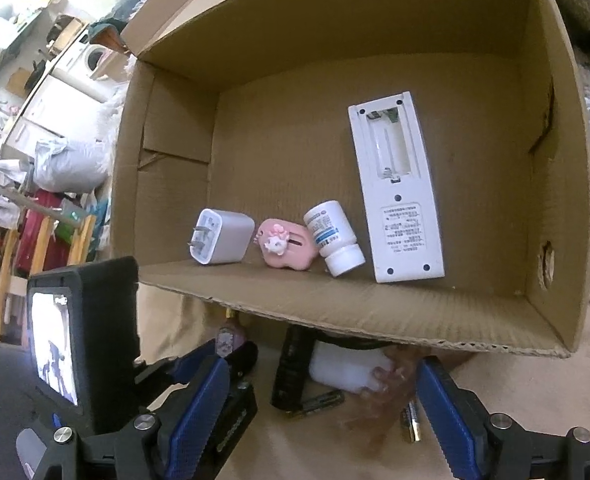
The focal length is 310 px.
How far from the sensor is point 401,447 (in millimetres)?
148

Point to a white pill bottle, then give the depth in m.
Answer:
(334, 239), 0.193 m

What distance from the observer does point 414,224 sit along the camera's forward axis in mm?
171

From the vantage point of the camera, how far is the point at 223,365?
105 mm

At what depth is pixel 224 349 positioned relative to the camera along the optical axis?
0.209m

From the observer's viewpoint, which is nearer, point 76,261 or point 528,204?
point 528,204

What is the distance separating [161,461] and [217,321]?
0.193 metres

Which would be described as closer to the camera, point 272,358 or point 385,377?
point 385,377

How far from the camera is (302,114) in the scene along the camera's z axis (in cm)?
23.5

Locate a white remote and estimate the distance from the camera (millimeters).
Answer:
(398,194), 176 millimeters

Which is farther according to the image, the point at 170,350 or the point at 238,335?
the point at 170,350

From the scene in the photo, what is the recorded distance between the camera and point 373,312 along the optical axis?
0.128 m

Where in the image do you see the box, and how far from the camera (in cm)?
(376, 313), 12.6 cm

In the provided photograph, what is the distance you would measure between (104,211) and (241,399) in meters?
1.732

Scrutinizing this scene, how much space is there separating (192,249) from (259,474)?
0.188 metres

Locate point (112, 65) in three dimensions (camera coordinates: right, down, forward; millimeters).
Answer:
(-576, -560, 713)

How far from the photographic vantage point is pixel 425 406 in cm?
9.0

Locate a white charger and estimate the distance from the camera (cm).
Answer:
(221, 237), 23.0 cm

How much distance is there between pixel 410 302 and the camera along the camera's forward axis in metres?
0.143

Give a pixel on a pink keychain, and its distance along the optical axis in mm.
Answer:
(284, 244), 221 mm

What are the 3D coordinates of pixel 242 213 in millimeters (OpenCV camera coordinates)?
(-45, -22, 256)

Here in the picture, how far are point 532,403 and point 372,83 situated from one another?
0.799ft
